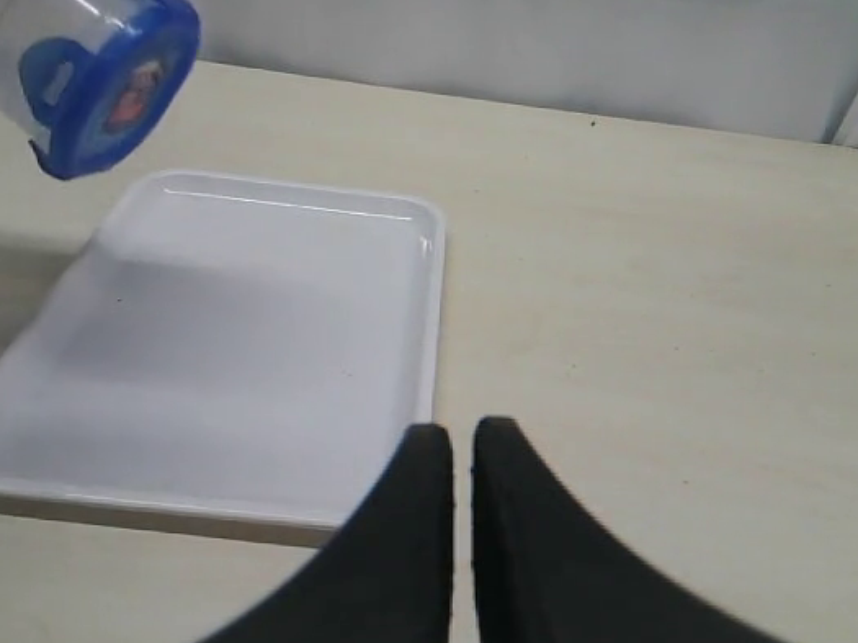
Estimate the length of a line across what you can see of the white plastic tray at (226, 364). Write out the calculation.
True size ≈ 19.5 cm
Edges: (30, 326), (434, 372)
Size in pixels = √((434 − 30)² + (372 − 326)²) = 407 px
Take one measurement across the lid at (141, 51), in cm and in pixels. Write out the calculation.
True size ≈ 6.2 cm
Edges: (45, 127), (195, 10)
Size in pixels = √((195 − 45)² + (127 − 10)²) = 190 px
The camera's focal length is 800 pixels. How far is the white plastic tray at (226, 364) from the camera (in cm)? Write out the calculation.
Distance = focal length × true size / size in pixels = 800 × 19.5 / 407 = 38.3 cm
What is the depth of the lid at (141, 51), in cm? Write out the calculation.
Distance = focal length × true size / size in pixels = 800 × 6.2 / 190 = 26.1 cm
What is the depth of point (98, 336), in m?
0.399
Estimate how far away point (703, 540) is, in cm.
34.1
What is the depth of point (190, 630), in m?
0.285
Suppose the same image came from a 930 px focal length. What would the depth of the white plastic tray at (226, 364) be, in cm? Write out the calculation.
Distance = focal length × true size / size in pixels = 930 × 19.5 / 407 = 44.6 cm
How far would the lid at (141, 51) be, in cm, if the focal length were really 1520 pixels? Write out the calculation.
Distance = focal length × true size / size in pixels = 1520 × 6.2 / 190 = 49.6 cm
